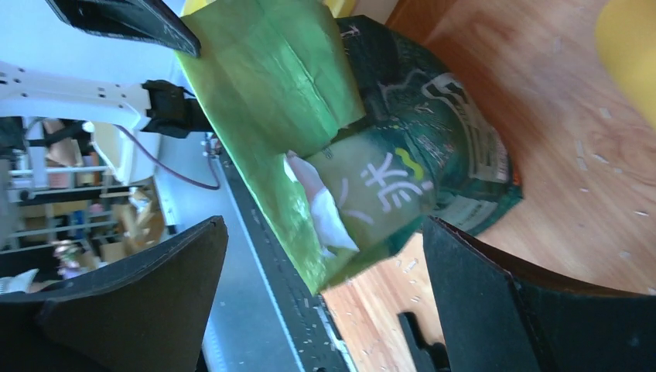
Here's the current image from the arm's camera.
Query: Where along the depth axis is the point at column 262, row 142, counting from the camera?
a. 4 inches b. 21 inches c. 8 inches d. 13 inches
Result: c.
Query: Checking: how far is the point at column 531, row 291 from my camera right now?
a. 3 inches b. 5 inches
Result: a.
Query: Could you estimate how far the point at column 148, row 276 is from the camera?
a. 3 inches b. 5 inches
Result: a.
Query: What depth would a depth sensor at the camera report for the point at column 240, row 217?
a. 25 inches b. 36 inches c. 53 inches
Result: a.
